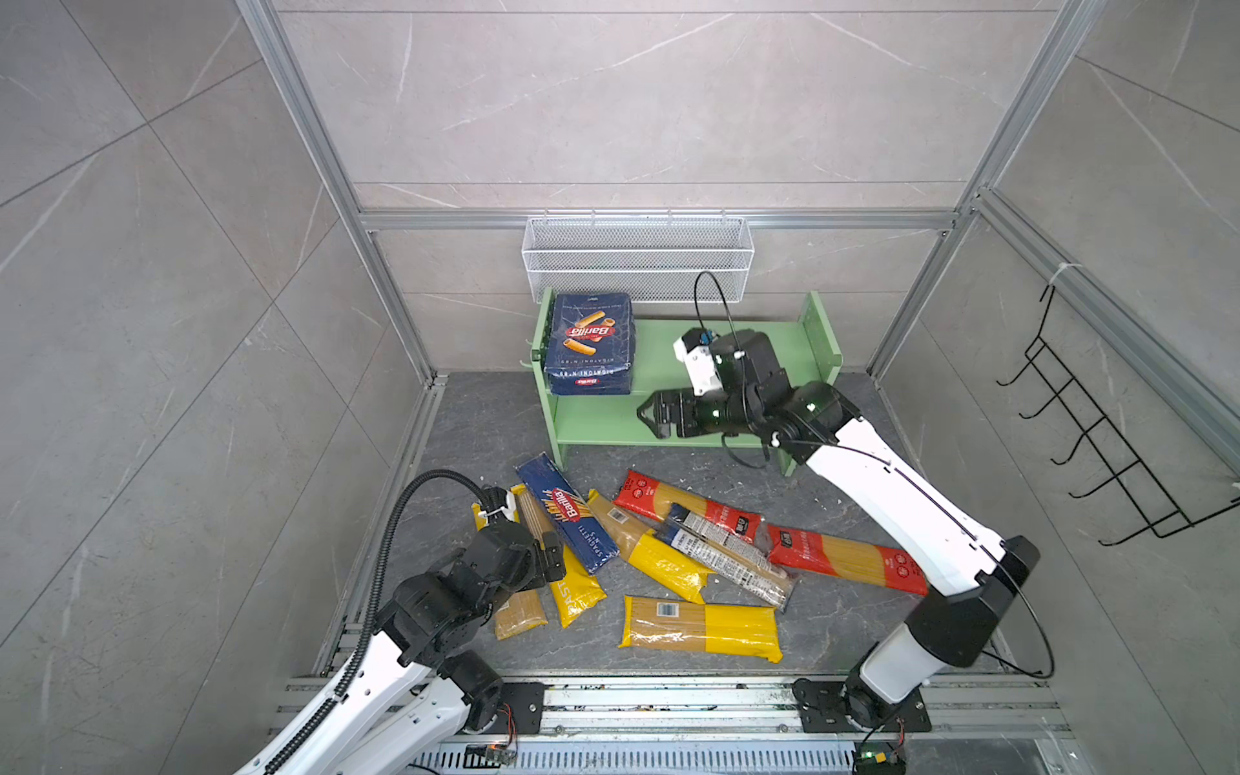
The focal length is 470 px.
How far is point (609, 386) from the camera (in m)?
0.784
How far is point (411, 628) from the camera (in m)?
0.473
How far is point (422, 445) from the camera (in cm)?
110.5
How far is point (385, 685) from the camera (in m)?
0.445
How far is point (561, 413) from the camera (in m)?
0.986
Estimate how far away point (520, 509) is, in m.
0.964
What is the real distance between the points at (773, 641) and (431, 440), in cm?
83.5
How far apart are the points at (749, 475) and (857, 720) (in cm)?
46.3
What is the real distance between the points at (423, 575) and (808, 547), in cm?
68.5
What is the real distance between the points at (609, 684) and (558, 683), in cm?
8.5
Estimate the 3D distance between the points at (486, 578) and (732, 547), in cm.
50.8
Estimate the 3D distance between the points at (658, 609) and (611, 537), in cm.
15.9
